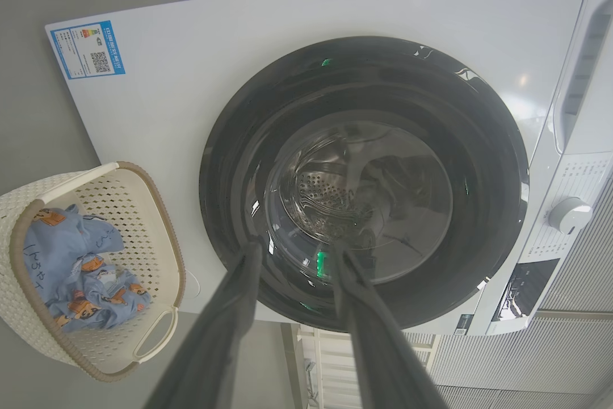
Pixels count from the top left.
Where in the image do you see a door, and how far from the camera (in centimeters)? (234, 142), 39 centimetres
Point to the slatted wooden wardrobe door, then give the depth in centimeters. Not in this picture
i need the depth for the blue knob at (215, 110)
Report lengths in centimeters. Not visible
The control knob width in centimeters? 6
